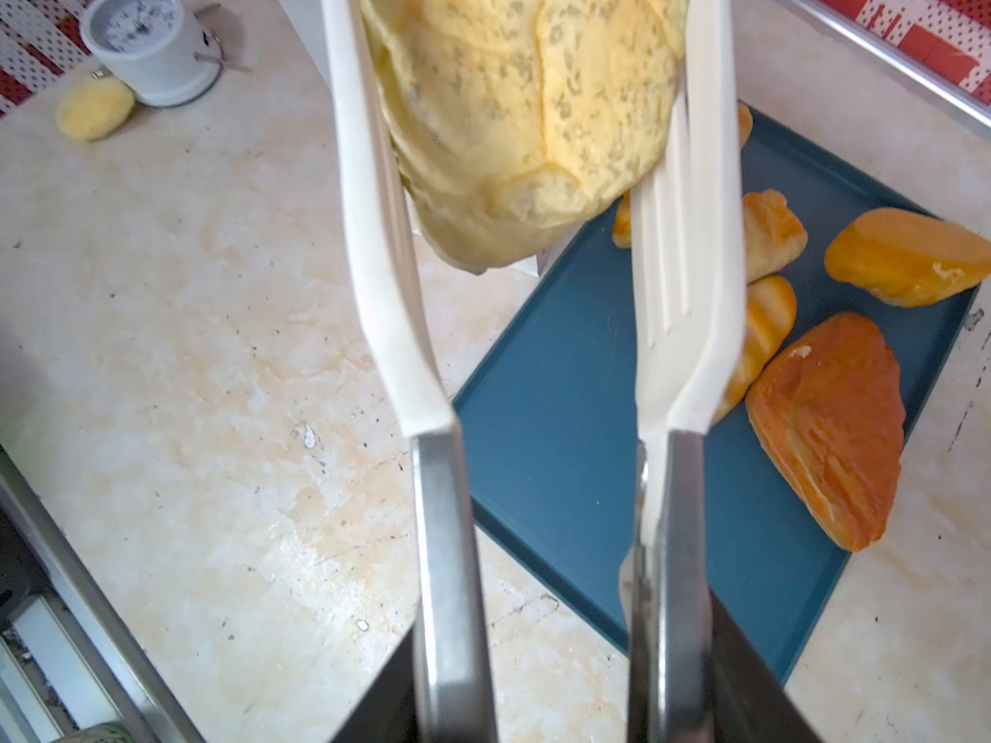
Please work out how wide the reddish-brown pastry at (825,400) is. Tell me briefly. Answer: 8.6 cm, roughly.
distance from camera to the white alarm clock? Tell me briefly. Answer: I'd estimate 39.8 cm.
